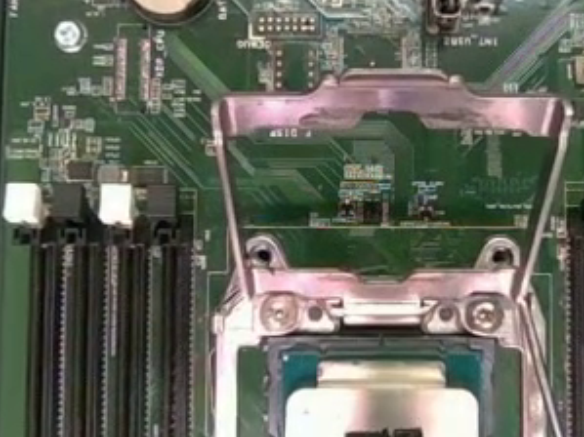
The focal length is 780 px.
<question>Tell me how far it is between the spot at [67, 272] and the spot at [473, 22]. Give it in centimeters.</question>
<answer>11.1</answer>
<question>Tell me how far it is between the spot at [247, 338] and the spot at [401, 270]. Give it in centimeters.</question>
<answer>3.9</answer>
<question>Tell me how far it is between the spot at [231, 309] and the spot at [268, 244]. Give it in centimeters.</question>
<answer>1.7</answer>
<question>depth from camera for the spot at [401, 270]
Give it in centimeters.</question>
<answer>18.1</answer>
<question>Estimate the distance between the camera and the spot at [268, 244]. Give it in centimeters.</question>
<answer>18.3</answer>
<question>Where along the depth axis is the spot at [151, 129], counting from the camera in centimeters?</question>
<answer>18.5</answer>
